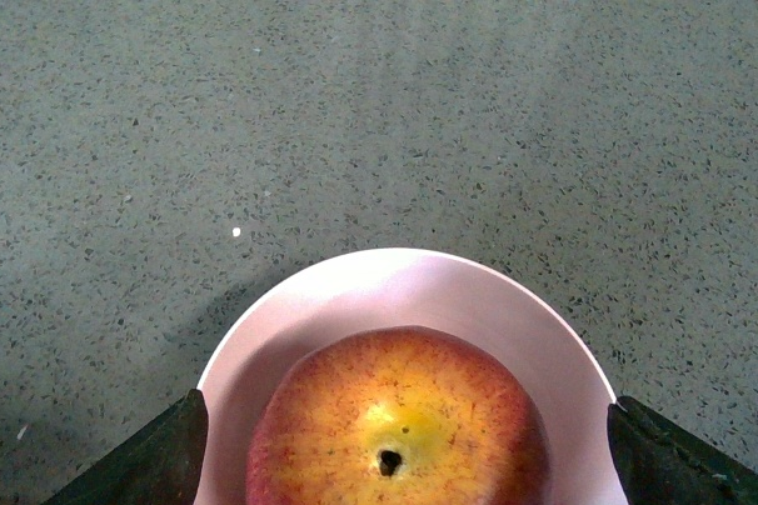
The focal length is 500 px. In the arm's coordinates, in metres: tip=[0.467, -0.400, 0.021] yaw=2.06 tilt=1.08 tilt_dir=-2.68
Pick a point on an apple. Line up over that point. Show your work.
Apple: pixel (398, 461)
Where the gripper would land: (398, 417)
Offset right in the picture ≈ 0.000 m
Offset up in the picture ≈ -0.009 m
Picture right, in the arm's axes = (cos(yaw), sin(yaw)) = (cos(2.06), sin(2.06)) = (-0.470, 0.883)
Picture up, in the arm's axes = (-sin(yaw), cos(yaw)) = (-0.883, -0.470)
Move = offset right × picture right + offset up × picture up = 0.000 × (-0.470, 0.883) + (-0.009) × (-0.883, -0.470) = (0.008, 0.004) m
Goal = tip + move = (0.467, -0.400) + (0.008, 0.004) = (0.475, -0.396) m
Length of the move = √(0.008² + 0.004²) = 0.009 m
Lined up before moving (within 0.02 m)? 0.009 < 0.02, so yes
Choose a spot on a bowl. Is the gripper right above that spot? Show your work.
Bowl: pixel (364, 290)
Where the gripper would land: (398, 417)
Offset right in the picture ≈ -0.004 m
Offset up in the picture ≈ 0.053 m
Picture right, in the arm's axes = (cos(yaw), sin(yaw)) = (cos(2.06), sin(2.06)) = (-0.470, 0.883)
Picture up, in the arm's axes = (-sin(yaw), cos(yaw)) = (-0.883, -0.470)
Move = offset right × picture right + offset up × picture up = -0.004 × (-0.470, 0.883) + 0.053 × (-0.883, -0.470) = (-0.045, -0.028) m
Goal = tip + move = (0.467, -0.400) + (-0.045, -0.028) = (0.422, -0.428) m
Length of the move = √((-0.045)² + (-0.028)²) = 0.053 m
Lined up (within 0.02 m)? 0.053 ≥ 0.02, so no
